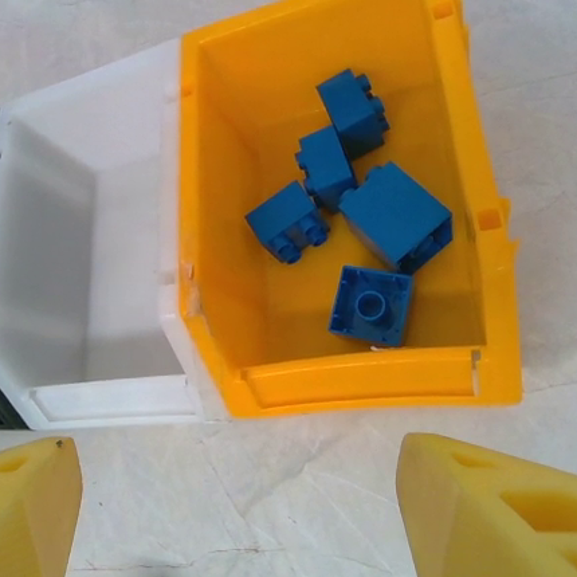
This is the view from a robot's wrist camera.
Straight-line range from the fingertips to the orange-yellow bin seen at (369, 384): 5.2 inches.
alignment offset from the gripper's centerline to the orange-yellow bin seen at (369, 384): 2.2 inches to the right, 2.5 inches down.
